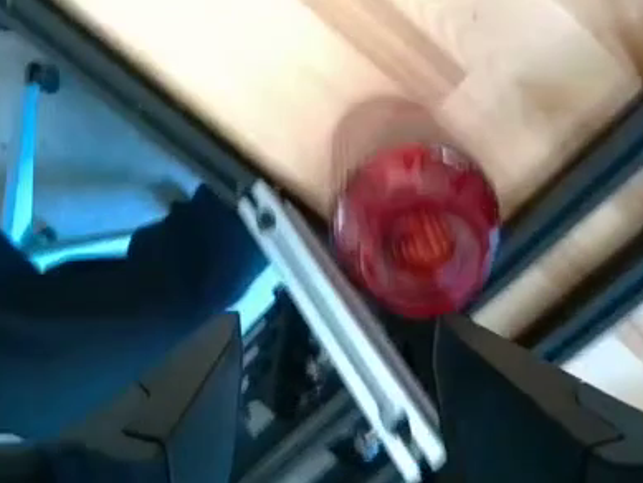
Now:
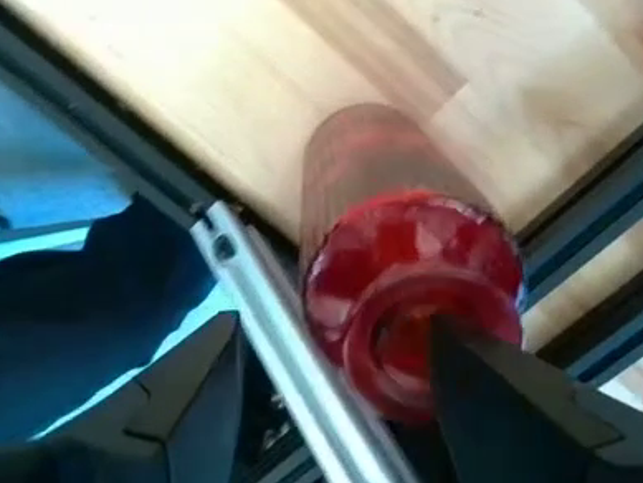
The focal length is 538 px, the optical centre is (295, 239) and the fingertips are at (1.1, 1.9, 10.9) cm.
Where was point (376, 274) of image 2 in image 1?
[384, 202]
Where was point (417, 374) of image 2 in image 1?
[417, 272]
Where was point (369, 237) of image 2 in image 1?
[380, 172]
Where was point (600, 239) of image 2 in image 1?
[587, 204]
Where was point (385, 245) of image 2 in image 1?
[393, 182]
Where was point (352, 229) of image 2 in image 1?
[368, 167]
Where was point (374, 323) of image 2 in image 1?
[386, 239]
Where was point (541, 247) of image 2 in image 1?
[537, 216]
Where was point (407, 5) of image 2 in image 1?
[418, 15]
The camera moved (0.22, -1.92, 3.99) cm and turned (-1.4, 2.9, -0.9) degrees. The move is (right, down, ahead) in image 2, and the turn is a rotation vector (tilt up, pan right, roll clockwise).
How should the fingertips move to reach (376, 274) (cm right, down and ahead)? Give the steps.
Same point in image 1: (384, 202)
Lens distortion: small
With the camera's turn undone = (384, 202) rotated by (1.4, -2.9, 0.9) degrees = (357, 190)
Disparity in y = 190 - 274 = -84 px
Pixels from centre = 190 - 239 = -49 px
Depth = (focal length * move down - pixels from centre * move ahead) / disparity = (538 * (-1.92) - (-49) * 3.99) / (-84) = (-1032.96 - (-195.51)) / (-84) = -837.45 / (-84) = 10.0 cm
Right of the camera = (x - centre x) * depth / focal length = (376 - 295) * 10.0 / 538 = 1.5 cm
Down from the camera = (y - centre y) * depth / focal length = (274 - 239) * 10.0 / 538 = 0.7 cm
From the fingertips = (right, down, depth) - fingertips = (1.5, 0.7, 10.0) - (1.1, 1.9, 10.9) = (0.4, -1.2, -0.9) cm
Would the fingertips close on that exact spot? maybe
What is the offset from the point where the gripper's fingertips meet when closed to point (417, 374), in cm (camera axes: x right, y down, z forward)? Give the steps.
Same point in image 1: (417, 272)
Lens distortion: small
With the camera's turn undone = (417, 272) rotated by (1.4, -2.9, 0.9) degrees = (388, 260)
Disparity in y = 260 - 374 = -114 px
Pixels from centre = 260 - 239 = 21 px
Depth = (focal length * move down - pixels from centre * move ahead) / disparity = (538 * (-1.92) - 21 * 3.99) / (-114) = (-1032.96 - 83.79) / (-114) = -1116.75 / (-114) = 9.8 cm
Right of the camera = (x - centre x) * depth / focal length = (417 - 295) * 9.8 / 538 = 2.2 cm
Down from the camera = (y - centre y) * depth / focal length = (374 - 239) * 9.8 / 538 = 2.5 cm
From the fingertips = (right, down, depth) - fingertips = (2.2, 2.5, 9.8) - (1.1, 1.9, 10.9) = (1.1, 0.6, -1.1) cm
Would the fingertips close on that exact spot? yes
